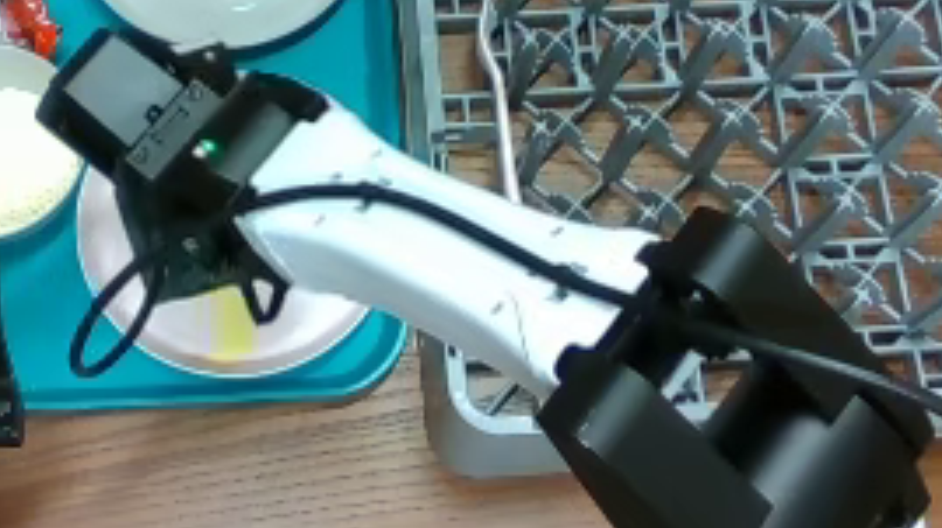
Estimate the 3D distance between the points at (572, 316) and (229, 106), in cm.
20.2
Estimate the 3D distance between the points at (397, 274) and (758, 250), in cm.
12.9
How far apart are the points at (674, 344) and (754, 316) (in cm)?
3.7
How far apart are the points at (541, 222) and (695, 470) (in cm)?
10.1
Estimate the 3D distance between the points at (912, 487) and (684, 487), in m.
0.099
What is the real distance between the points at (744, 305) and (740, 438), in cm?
5.3
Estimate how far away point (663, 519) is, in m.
0.483
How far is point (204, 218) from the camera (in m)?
0.647
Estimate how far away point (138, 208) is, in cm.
82.2
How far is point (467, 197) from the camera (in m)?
0.569
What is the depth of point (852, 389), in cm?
51.2
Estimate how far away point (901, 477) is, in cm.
52.5
